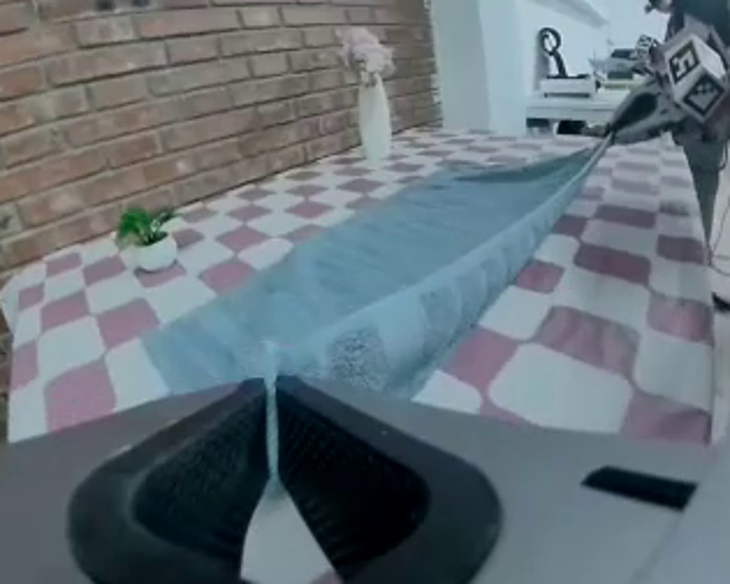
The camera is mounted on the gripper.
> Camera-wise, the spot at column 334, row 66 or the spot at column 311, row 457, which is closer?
The nearer one is the spot at column 311, row 457.
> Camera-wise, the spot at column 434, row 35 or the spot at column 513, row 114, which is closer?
The nearer one is the spot at column 434, row 35.
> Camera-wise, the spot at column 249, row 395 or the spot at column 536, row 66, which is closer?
The nearer one is the spot at column 249, row 395.
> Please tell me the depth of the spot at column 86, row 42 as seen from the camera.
It's 380 millimetres away.
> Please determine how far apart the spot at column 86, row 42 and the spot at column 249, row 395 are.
Approximately 699 millimetres.
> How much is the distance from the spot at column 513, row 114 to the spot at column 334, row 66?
They're about 887 millimetres apart.
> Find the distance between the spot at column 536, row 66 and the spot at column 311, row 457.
roughly 2775 millimetres
